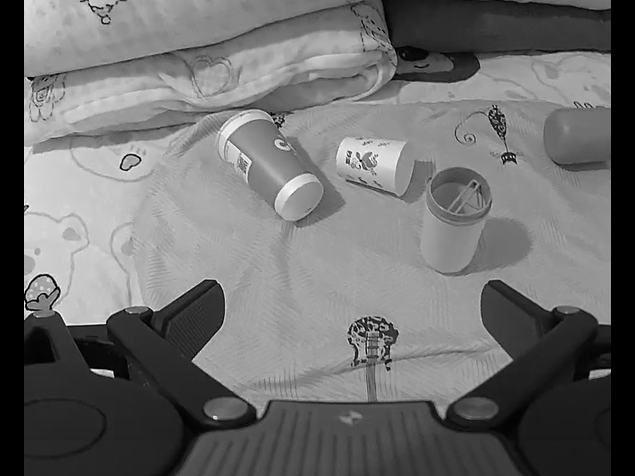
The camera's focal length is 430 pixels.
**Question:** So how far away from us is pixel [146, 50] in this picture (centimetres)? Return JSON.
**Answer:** {"result_cm": 53.2}

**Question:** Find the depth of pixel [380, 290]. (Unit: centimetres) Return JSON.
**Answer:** {"result_cm": 44.7}

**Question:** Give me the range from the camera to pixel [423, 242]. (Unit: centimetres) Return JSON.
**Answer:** {"result_cm": 42.7}

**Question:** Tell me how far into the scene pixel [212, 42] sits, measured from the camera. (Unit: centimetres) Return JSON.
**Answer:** {"result_cm": 56.1}

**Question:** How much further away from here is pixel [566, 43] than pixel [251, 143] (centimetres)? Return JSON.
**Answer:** {"result_cm": 14.4}

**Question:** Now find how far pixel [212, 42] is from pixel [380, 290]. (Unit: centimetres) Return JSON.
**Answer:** {"result_cm": 41.9}

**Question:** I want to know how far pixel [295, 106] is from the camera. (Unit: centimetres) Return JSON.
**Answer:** {"result_cm": 62.9}

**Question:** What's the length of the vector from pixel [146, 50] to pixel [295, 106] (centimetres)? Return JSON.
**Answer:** {"result_cm": 24.4}

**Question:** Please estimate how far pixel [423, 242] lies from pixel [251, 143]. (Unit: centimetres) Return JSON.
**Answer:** {"result_cm": 22.7}

